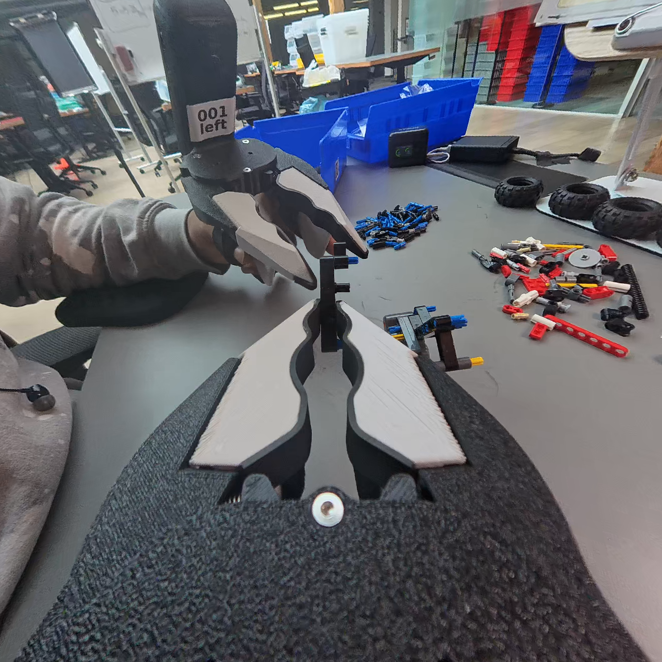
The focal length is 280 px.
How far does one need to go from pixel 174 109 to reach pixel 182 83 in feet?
0.086

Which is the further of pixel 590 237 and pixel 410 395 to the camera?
pixel 590 237

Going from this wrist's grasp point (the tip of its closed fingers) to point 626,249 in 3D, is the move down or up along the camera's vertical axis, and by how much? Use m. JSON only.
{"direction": "up", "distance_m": 0.069}

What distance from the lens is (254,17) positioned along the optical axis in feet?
5.874

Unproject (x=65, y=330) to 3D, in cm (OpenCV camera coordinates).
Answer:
(-40.4, -0.1, 42.2)

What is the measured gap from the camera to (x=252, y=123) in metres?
3.283

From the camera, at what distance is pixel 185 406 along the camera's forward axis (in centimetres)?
7.7

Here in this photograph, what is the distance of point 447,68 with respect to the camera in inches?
177.13

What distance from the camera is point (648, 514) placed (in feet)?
0.457

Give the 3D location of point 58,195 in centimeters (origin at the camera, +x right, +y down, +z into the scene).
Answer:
(-32.1, -16.0, 32.8)

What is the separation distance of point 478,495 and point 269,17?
7436 millimetres

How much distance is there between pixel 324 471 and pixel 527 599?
148 millimetres

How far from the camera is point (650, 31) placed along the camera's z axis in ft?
0.776

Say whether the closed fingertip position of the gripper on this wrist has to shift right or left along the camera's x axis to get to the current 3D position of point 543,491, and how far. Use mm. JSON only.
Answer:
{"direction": "right", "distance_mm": 45}

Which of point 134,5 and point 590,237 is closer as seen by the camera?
point 590,237

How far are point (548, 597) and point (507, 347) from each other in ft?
0.700

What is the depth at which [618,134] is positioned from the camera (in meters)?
2.438

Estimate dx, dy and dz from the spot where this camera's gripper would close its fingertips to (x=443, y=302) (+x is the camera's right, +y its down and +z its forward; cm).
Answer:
(11.0, -1.4, 11.9)

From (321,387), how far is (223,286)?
206mm

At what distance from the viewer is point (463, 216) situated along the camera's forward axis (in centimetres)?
38.8

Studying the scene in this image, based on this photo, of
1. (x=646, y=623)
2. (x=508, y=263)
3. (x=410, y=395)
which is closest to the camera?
(x=410, y=395)

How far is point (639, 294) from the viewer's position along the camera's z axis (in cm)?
23.2

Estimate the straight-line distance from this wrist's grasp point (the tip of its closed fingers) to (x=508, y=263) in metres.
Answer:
0.239

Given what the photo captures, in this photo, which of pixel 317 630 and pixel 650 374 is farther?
pixel 650 374

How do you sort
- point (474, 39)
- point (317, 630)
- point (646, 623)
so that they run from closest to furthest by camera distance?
point (317, 630) < point (646, 623) < point (474, 39)

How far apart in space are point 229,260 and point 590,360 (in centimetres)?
29.7

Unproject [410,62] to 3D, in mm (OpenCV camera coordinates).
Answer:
(775, -2611, 2698)
